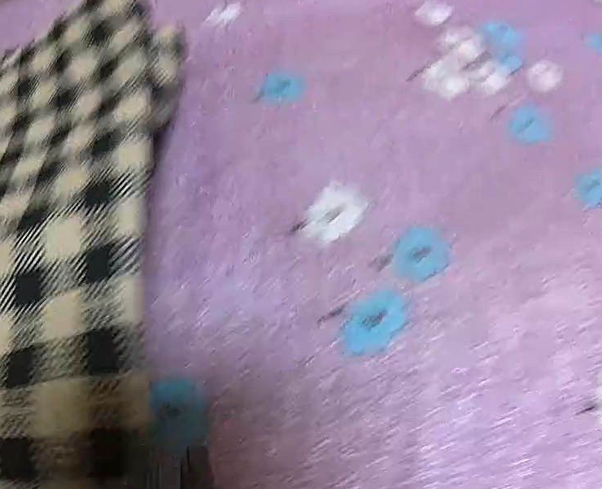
In camera coordinates, the spot at pixel (155,225) has a depth of 18.0 cm.
From the viewpoint of this photo, the spot at pixel (372,364) is 13.9 cm away.
The spot at pixel (327,351) and the spot at pixel (452,171) are 8.5 cm apart.
The spot at pixel (301,274) sits 16.0 cm from the camera.
From the lens, the spot at pixel (498,268) is about 15.4 cm away.
A string stretched from the spot at pixel (155,225) to the spot at pixel (498,268) would measure 12.1 cm.
In the comparison between the spot at pixel (452,171) and the spot at pixel (327,351), the closer to the camera is the spot at pixel (327,351).
